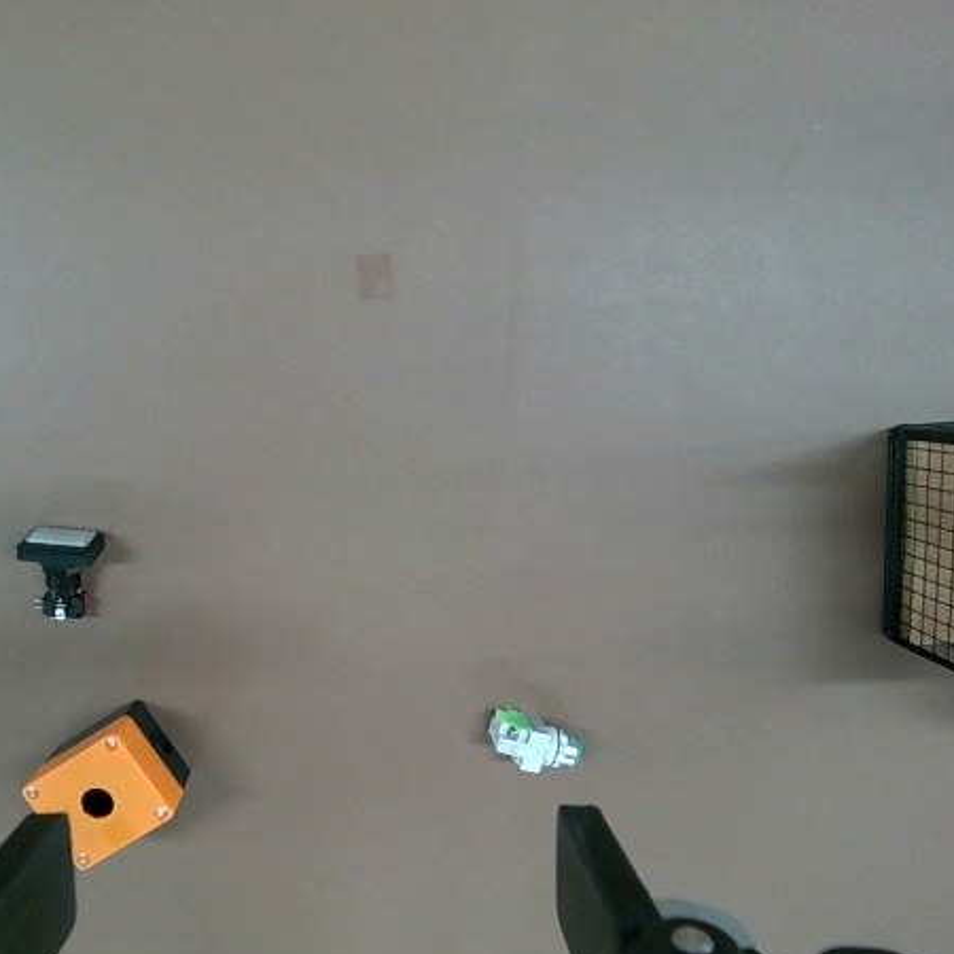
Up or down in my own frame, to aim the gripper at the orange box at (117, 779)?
Down.

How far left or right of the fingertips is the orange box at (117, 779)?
0.158 m to the left.

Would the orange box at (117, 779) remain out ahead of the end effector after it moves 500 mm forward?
No.

